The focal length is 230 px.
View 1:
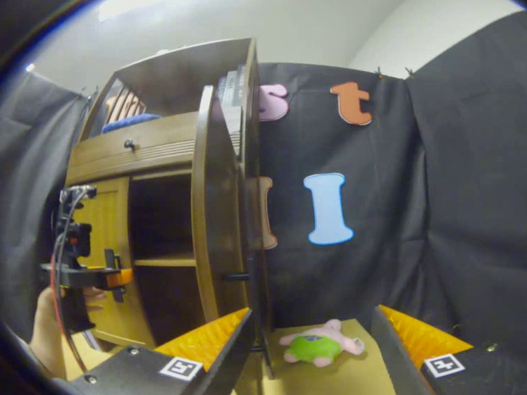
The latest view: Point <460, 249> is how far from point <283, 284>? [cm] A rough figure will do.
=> Approx. 73 cm
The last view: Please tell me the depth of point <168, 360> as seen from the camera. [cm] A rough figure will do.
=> Approx. 7 cm
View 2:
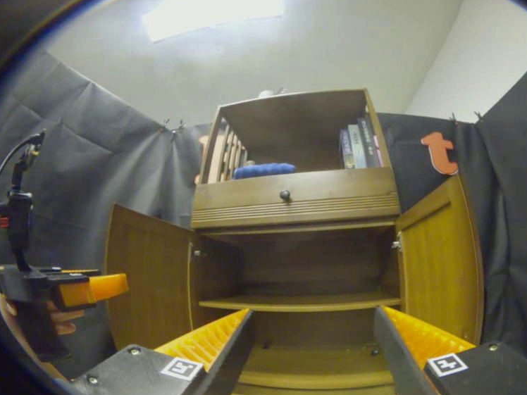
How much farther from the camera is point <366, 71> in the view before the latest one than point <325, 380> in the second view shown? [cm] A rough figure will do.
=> 62 cm
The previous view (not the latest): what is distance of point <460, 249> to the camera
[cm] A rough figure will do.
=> Approx. 59 cm
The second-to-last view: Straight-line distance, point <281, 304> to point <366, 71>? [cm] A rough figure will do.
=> Approx. 146 cm
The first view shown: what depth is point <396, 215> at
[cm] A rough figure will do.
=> Approx. 82 cm
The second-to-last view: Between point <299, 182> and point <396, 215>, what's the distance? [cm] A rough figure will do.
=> Approx. 44 cm
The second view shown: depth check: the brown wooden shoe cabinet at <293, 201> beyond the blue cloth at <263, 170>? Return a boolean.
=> False
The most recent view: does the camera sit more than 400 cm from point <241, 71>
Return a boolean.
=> False
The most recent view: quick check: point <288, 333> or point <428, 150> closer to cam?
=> Point <288, 333>
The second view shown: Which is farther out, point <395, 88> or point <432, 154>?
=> Point <395, 88>
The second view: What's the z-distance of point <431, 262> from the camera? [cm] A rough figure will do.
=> Approx. 29 cm
